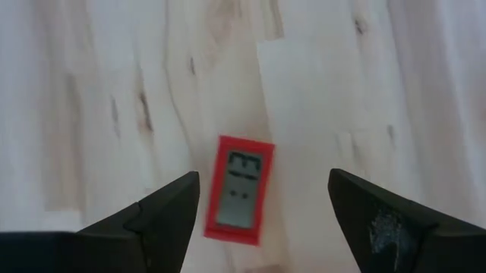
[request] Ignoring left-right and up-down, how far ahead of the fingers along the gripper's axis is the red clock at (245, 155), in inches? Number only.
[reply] 1.7
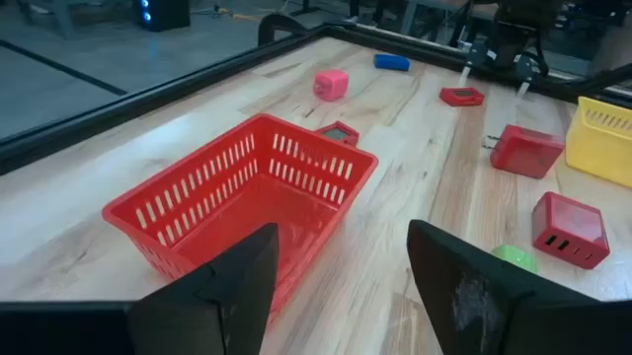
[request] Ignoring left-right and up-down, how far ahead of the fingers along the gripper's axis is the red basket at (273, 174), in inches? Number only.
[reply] 7.2
